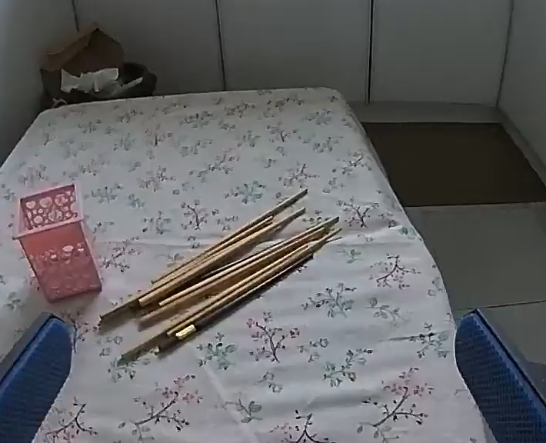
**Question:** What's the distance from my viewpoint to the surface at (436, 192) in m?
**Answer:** 1.107

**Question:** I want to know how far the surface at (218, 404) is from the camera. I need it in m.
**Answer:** 0.389

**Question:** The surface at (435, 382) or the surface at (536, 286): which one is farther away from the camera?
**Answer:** surface at (536, 286)

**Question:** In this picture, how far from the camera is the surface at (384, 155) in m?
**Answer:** 1.242

